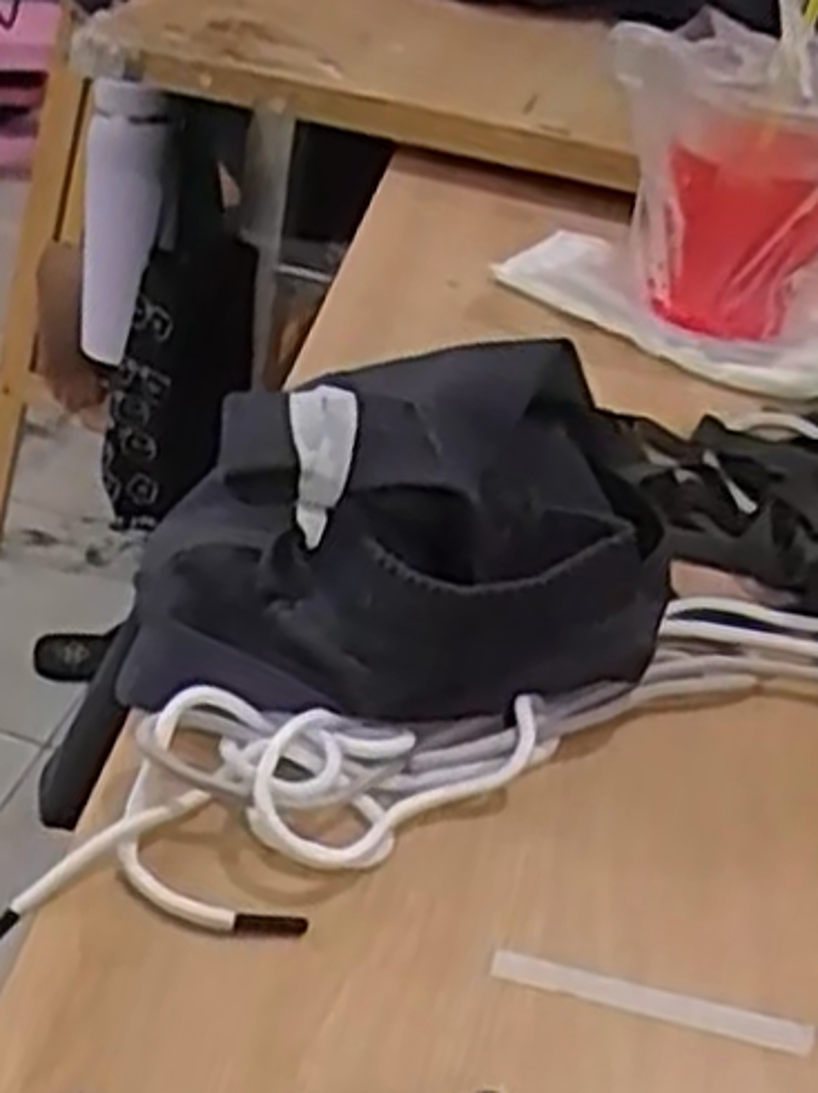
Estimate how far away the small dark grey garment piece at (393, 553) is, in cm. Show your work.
Opposite edges: (142, 553), (669, 553)
Actual size ≈ 20.5 cm
Size in pixels = 669 - 142 = 527 px
Focal length ≈ 1550 px
Distance from the camera = focal length * actual size / size in pixels = 1550 * 20.5 / 527 = 60.3 cm
